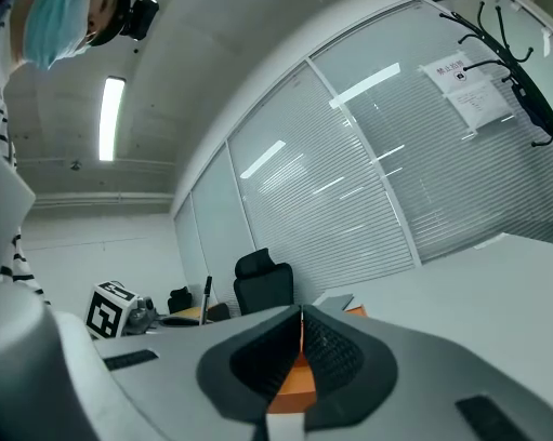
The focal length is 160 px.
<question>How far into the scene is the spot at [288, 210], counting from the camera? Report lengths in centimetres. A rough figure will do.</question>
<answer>Close to 116 centimetres.</answer>
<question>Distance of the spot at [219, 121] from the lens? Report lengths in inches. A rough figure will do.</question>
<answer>Its depth is about 70 inches.</answer>
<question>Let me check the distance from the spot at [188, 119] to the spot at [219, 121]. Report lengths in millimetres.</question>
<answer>Approximately 1224 millimetres.</answer>
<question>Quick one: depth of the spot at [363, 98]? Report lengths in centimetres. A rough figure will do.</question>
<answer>About 76 centimetres from the camera.</answer>
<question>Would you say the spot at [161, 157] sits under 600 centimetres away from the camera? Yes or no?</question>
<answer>yes</answer>
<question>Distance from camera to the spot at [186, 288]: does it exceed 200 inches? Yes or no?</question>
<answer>no</answer>
